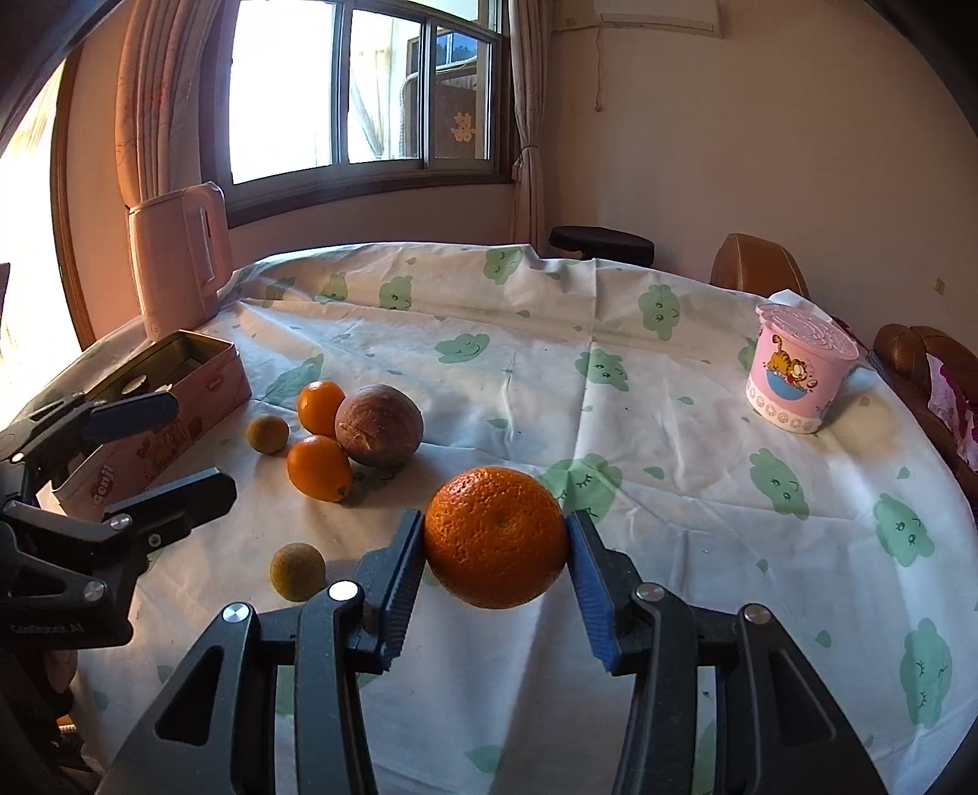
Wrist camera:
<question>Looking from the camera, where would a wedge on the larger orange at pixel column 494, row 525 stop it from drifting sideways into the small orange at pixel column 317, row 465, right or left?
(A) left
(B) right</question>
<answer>(A) left</answer>
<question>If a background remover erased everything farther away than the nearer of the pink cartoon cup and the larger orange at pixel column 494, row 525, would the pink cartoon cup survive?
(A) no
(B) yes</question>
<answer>(A) no</answer>
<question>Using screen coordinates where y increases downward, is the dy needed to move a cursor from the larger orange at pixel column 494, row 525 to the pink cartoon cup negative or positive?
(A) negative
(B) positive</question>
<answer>(A) negative</answer>
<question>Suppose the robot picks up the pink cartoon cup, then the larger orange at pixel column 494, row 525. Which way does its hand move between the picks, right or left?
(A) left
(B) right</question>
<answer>(A) left</answer>
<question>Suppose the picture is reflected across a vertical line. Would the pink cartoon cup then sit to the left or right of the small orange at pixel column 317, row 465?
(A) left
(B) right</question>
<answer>(A) left</answer>
